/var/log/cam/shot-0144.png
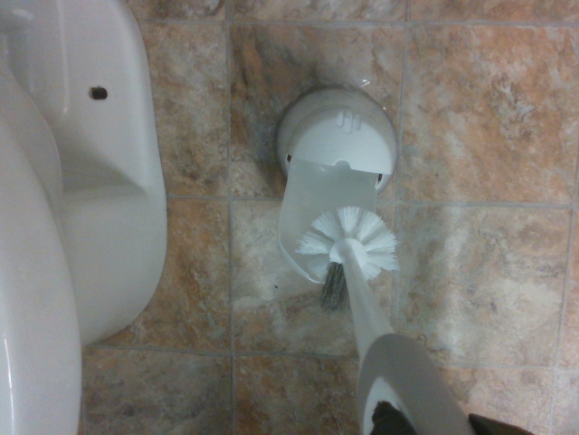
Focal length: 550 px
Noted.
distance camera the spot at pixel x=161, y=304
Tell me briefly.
Approximately 62.2 cm.

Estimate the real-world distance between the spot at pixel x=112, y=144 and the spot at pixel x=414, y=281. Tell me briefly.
Around 35.1 cm.

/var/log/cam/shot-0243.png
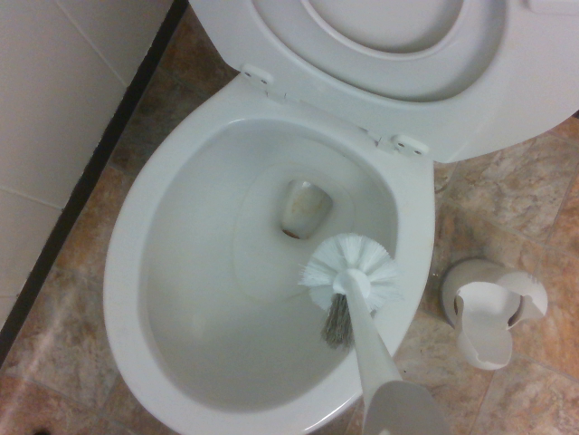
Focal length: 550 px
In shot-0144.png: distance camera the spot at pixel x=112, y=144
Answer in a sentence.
The depth is 56.9 cm.

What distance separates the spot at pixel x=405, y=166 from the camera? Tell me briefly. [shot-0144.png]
57.7 cm.

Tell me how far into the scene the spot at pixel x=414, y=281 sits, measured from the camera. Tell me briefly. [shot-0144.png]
About 59.7 cm.

